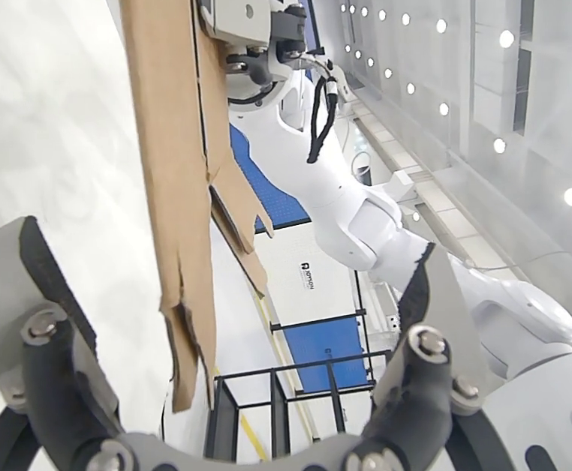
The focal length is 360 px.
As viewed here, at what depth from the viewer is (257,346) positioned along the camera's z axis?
11.313 ft

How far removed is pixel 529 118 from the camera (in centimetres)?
448.4

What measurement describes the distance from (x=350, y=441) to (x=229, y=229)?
0.099 m

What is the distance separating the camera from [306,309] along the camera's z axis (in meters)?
3.874

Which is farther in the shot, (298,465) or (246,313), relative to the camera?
(246,313)

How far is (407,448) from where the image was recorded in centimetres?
6.6

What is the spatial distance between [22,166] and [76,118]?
0.118 metres

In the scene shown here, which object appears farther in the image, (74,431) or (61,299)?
(61,299)

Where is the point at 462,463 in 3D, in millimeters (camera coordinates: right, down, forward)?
(36, 47, 77)

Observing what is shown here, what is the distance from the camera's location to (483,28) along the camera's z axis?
464.6cm

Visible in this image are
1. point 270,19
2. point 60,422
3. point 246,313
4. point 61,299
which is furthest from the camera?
point 246,313

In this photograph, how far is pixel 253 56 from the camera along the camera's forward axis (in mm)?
176

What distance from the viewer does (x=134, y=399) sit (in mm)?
388

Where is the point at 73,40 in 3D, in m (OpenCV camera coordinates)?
(-0.250, -0.233, 0.389)

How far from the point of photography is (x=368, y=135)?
22.385 feet

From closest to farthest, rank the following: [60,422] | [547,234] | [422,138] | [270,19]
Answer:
[60,422] → [270,19] → [547,234] → [422,138]

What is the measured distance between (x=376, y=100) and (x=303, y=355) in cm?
512.5

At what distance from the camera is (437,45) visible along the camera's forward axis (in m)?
5.512

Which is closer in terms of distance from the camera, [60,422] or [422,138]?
[60,422]

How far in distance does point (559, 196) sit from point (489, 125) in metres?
1.332

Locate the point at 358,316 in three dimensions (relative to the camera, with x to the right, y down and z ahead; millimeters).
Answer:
(734, 831, 3787)

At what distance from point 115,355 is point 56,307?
338mm
